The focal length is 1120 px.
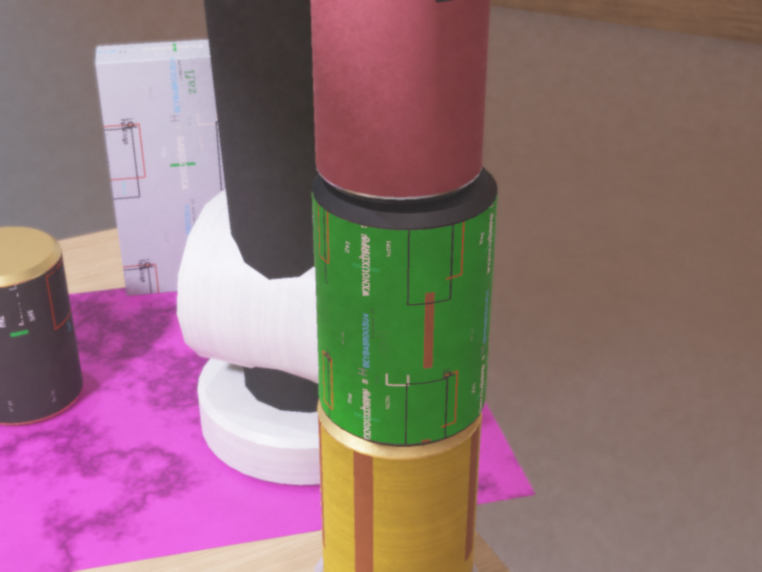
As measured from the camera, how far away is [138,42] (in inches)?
139.24

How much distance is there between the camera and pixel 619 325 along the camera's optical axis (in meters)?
2.096

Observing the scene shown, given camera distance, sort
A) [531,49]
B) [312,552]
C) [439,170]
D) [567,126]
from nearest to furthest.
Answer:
[439,170] < [312,552] < [567,126] < [531,49]

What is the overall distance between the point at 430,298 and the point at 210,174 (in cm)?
42.5

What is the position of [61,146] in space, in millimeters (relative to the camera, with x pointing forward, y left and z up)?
(2823, 809, 353)

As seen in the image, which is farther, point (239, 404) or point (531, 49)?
point (531, 49)

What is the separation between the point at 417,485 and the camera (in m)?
0.480

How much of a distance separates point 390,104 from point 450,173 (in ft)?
0.123

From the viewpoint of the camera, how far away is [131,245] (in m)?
0.837

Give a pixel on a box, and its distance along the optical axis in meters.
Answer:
(158, 153), 0.805 meters

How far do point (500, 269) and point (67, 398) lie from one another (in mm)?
1622

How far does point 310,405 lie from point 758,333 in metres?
1.590

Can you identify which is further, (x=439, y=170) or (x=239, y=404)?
(x=239, y=404)

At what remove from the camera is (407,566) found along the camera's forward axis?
50.3 centimetres

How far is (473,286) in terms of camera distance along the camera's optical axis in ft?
1.443

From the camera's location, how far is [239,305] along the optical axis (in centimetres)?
63.4

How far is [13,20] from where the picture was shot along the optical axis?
373.5 cm

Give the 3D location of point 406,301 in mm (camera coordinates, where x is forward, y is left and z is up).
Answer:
(430, -10, -6)
